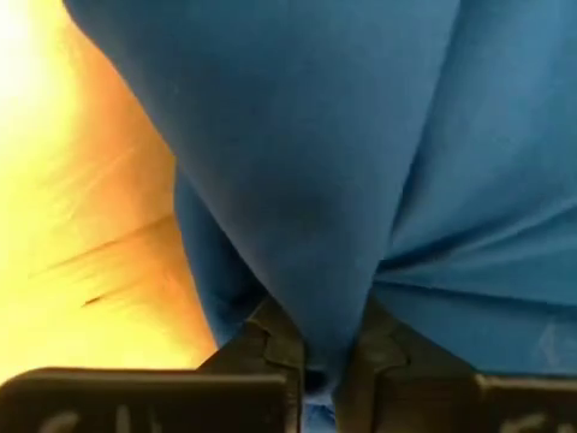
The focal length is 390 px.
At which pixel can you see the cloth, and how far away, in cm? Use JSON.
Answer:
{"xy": [356, 168], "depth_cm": 9.8}

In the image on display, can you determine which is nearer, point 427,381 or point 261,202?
point 427,381

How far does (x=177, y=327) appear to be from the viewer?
100 millimetres

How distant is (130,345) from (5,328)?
2.7cm

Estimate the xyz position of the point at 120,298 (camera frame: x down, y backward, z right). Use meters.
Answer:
(0.020, -0.092, -0.041)

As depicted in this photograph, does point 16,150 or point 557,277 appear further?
point 557,277

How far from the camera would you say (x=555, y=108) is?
125 millimetres

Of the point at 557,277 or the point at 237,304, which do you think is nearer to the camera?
the point at 237,304

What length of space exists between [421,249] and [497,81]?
0.173ft

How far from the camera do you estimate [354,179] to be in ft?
0.321

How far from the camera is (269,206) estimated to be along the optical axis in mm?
93

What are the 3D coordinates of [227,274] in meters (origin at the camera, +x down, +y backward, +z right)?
(0.015, -0.097, -0.016)

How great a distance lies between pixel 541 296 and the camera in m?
0.143

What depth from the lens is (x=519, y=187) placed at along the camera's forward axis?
127 mm

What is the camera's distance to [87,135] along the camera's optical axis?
86mm

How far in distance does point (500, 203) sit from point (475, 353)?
52 millimetres

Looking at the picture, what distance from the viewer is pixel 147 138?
94 millimetres

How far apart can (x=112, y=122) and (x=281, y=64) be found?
0.042 metres
